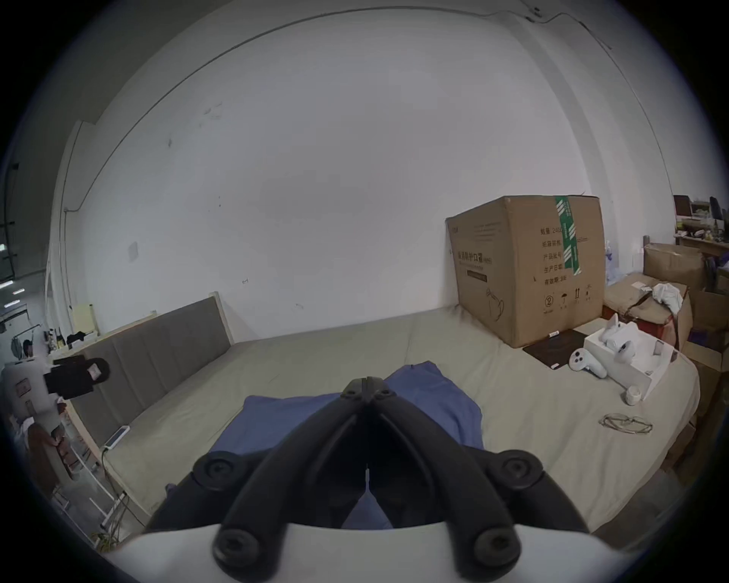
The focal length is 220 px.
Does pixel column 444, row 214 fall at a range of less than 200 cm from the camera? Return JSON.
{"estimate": true}
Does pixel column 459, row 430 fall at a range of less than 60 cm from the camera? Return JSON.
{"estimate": true}
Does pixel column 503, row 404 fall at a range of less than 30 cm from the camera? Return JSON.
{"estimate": false}
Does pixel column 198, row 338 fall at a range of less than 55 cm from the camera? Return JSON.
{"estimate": false}
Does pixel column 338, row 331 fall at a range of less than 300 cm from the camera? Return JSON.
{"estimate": true}
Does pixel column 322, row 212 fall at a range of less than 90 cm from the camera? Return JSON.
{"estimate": false}
